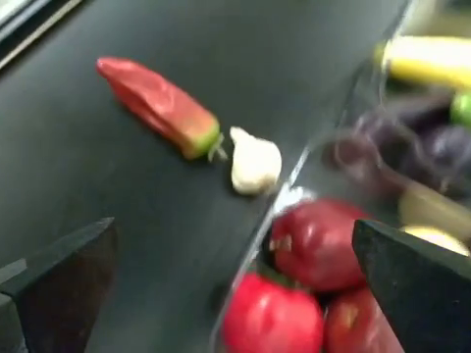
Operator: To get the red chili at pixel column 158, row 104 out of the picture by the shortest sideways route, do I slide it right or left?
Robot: left
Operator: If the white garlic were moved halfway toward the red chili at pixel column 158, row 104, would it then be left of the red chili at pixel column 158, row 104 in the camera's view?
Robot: no
